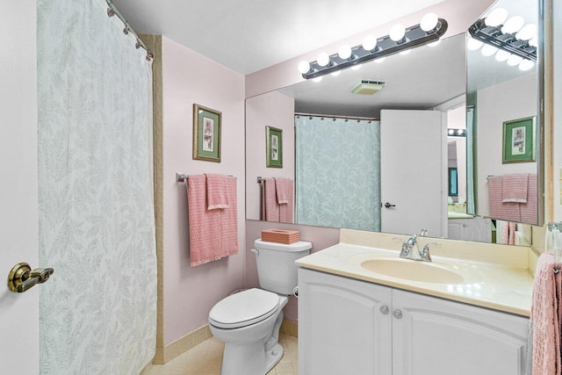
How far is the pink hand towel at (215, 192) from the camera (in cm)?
198.2
